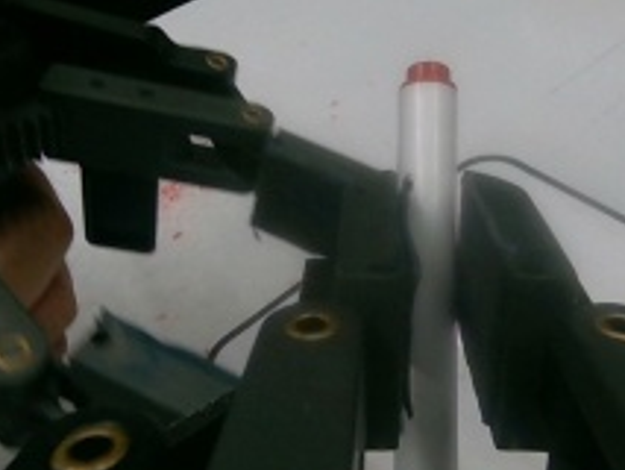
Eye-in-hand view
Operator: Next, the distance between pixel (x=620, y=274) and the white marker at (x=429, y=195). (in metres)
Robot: 0.153
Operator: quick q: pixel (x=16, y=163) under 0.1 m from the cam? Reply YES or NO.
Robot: NO.
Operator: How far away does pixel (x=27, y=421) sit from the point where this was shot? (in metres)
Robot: 0.102
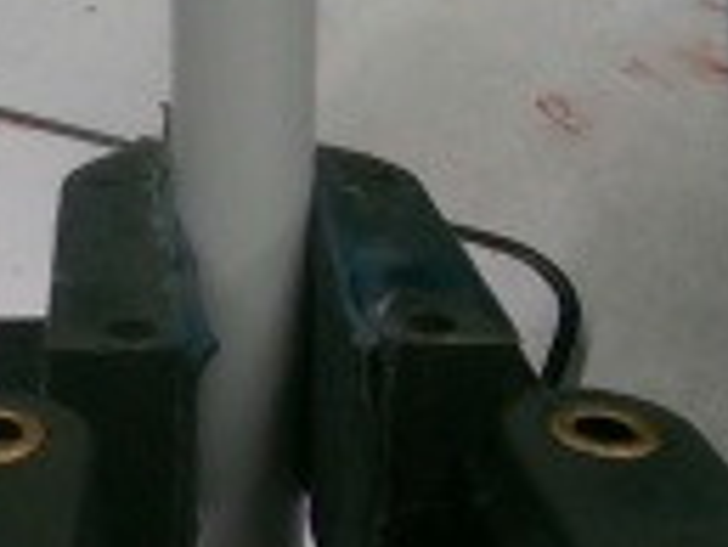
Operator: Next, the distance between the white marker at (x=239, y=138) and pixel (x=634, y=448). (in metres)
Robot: 0.033
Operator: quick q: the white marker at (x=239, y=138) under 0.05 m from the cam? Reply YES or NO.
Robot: NO.
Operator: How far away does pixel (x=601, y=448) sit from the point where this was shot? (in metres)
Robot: 0.073
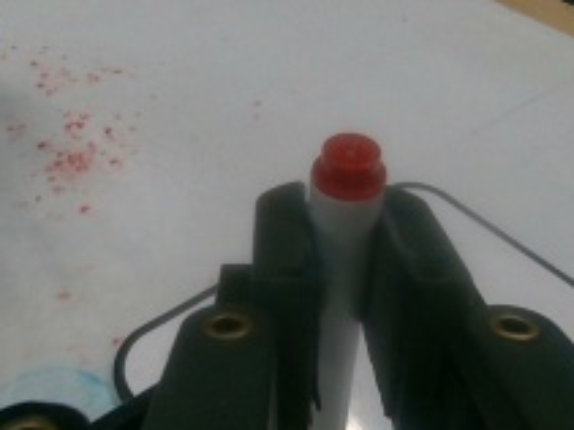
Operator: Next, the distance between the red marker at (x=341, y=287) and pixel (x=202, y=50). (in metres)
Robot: 0.276
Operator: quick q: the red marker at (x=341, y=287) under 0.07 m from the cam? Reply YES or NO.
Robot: NO.
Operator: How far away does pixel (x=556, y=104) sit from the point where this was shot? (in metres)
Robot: 0.331
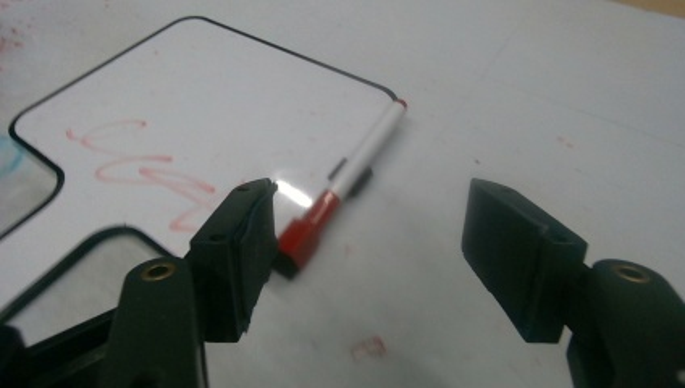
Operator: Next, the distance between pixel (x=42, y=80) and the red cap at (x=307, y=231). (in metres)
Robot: 0.237
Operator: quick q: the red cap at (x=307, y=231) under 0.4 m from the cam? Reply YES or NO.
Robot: YES.
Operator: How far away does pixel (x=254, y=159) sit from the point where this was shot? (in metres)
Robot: 0.198
